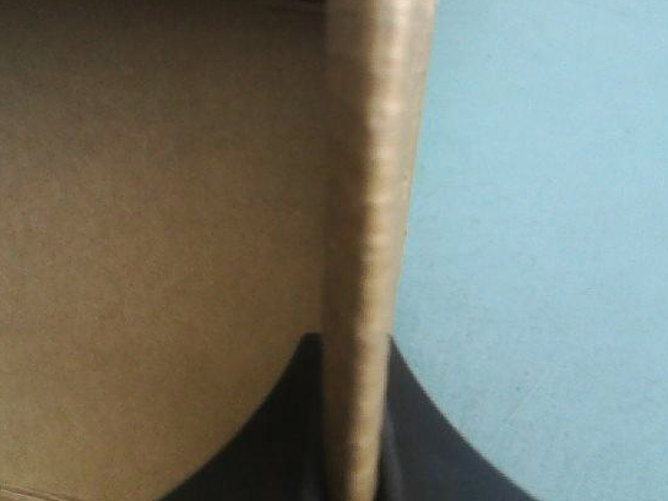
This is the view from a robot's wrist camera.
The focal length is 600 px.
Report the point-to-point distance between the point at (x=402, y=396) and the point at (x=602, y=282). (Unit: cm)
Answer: 28.5
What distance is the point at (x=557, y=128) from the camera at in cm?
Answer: 37.4
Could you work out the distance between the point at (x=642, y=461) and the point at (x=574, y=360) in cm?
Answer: 5.7
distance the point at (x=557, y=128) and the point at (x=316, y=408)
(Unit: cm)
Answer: 33.3
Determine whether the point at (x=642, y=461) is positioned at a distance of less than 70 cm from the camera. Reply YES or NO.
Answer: YES
